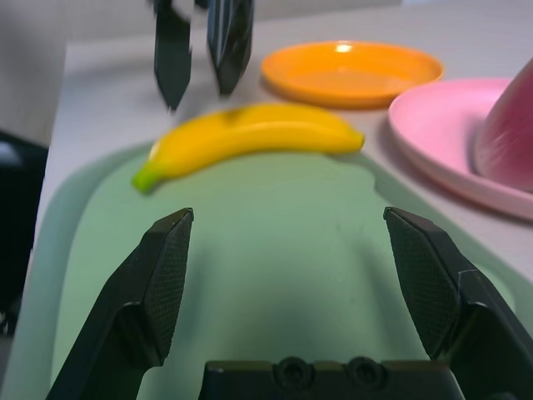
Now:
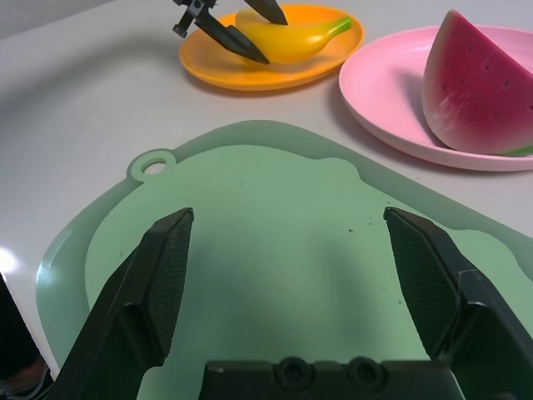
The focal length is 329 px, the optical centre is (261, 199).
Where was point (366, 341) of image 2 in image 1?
[300, 326]
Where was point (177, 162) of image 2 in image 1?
hidden
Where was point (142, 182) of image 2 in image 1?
hidden
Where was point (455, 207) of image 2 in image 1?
[466, 240]
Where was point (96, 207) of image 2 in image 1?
[133, 152]
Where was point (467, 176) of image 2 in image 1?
[497, 218]
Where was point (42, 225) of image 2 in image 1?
[88, 154]
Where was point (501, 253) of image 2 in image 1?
hidden
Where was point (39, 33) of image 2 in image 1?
hidden
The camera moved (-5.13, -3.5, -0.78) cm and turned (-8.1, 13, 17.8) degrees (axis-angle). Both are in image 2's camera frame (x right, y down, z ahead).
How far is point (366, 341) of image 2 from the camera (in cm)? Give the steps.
Same point in image 1: (300, 326)
Lens distortion: small
Corrected for the turn = (300, 326) rotated by (8.1, -13, -17.8) degrees = (254, 269)
Parallax in x = 254 - 366 = -112 px
Pixels from centre = 254 - 261 = -7 px
Depth = (focal length * move right - pixels from centre * move ahead) / parallax = (329 * (-5.13) - (-7) * (-0.78)) / (-112) = (-1687.77 - 5.46) / (-112) = -1693.23 / (-112) = 15.1 cm
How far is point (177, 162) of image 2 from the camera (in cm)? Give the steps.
Same point in image 1: hidden, so can't triangulate
Depth by eye ~ 26.0 cm
